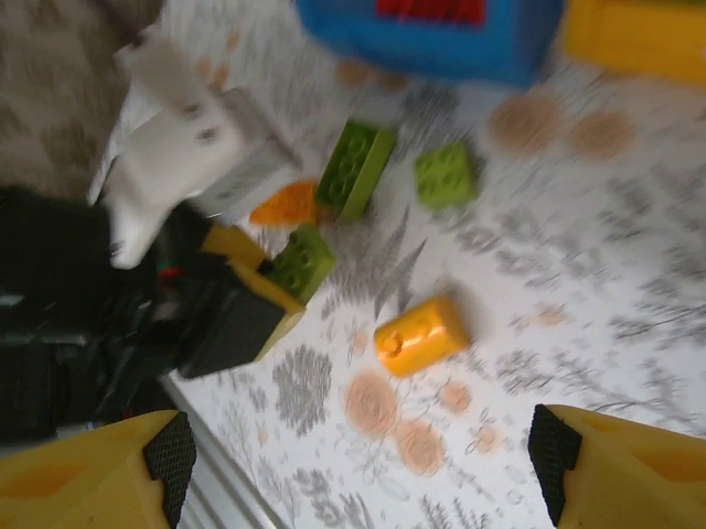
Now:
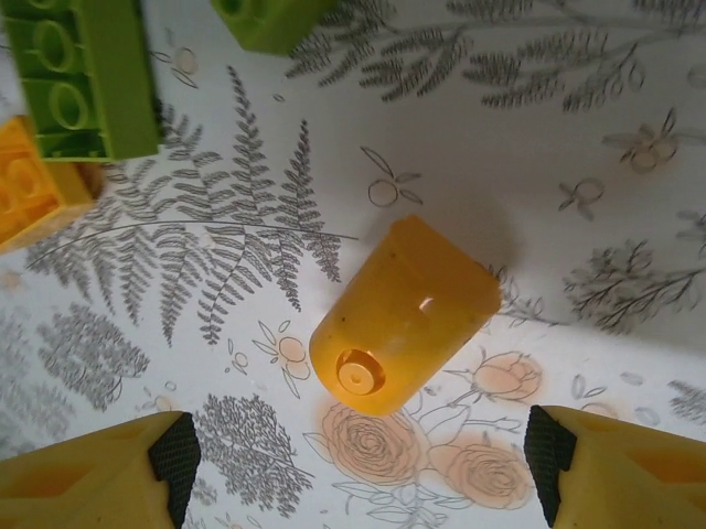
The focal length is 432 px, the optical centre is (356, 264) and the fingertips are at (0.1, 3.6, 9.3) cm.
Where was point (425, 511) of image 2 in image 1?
[377, 462]
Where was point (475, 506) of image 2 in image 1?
[405, 468]
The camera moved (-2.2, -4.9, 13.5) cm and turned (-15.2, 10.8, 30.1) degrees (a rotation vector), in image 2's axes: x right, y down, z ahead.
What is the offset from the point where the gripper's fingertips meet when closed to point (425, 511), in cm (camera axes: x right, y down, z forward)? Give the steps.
Same point in image 1: (377, 462)
Lens distortion: small
Without the rotation = (377, 462) rotated by (15.2, -10.8, -30.1) degrees = (361, 326)
Shift in y = 326 - 511 = -185 px
Pixels from centre = 326 - 264 = 62 px
Depth = (focal length · move down - pixels from centre · move ahead) / shift = (432 · (-4.9) - 62 · 13.5) / (-185) = (-2116.8 - 837) / (-185) = -2953.8 / (-185) = 16.0 cm
Right of the camera ≈ 2.6 cm
Down from the camera ≈ 9.3 cm
Offset = (right, down, depth) - fingertips = (2.6, 9.3, 16.0) - (0.1, 3.6, 9.3) = (2.5, 5.7, 6.7) cm
Would closing now pinch that exact spot? no
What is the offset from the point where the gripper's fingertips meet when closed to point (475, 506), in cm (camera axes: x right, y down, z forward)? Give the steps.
Same point in image 1: (405, 468)
Lens distortion: small
Without the rotation = (405, 468) rotated by (15.2, -10.8, -30.1) degrees = (385, 316)
Shift in y = 316 - 506 = -190 px
Pixels from centre = 316 - 264 = 52 px
Depth = (focal length · move down - pixels from centre · move ahead) / shift = (432 · (-4.9) - 52 · 13.5) / (-190) = (-2116.8 - 702) / (-190) = -2818.8 / (-190) = 14.8 cm
Right of the camera ≈ 4.2 cm
Down from the camera ≈ 8.4 cm
Offset = (right, down, depth) - fingertips = (4.2, 8.4, 14.8) - (0.1, 3.6, 9.3) = (4.1, 4.8, 5.5) cm
Would closing now pinch that exact spot? no
